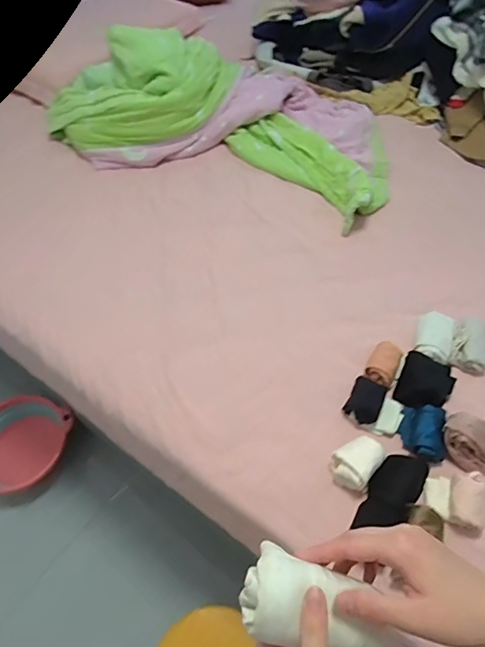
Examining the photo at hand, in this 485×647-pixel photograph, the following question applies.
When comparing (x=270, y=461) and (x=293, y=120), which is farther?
(x=293, y=120)

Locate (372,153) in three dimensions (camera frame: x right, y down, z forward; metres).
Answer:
(0.335, -0.439, 1.162)

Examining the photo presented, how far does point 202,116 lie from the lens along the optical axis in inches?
46.20

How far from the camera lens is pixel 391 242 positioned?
40.22 inches

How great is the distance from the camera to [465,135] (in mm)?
1174

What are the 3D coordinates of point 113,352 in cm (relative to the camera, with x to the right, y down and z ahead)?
(-23.7, 5.3, 82.5)

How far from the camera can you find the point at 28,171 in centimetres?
125.7

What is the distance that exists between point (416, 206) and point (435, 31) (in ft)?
1.820

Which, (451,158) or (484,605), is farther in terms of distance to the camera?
(451,158)

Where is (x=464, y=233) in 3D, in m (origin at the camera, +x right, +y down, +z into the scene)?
(0.569, -0.231, 1.148)

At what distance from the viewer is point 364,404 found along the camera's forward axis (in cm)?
72.8

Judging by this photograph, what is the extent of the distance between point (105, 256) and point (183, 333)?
0.962 feet

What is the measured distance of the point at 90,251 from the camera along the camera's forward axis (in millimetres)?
1019

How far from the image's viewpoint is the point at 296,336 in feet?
2.789

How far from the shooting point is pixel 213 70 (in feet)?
3.934

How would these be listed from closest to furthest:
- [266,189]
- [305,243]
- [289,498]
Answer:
[289,498] → [305,243] → [266,189]

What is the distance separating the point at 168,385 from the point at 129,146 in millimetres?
701

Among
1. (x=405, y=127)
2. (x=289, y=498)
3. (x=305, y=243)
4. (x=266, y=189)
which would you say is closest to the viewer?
(x=289, y=498)

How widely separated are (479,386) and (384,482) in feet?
0.840

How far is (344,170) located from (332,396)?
0.565m

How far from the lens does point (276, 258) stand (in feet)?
3.194

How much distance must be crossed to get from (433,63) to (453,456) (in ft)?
3.653

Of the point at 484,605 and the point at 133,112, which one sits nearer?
the point at 484,605
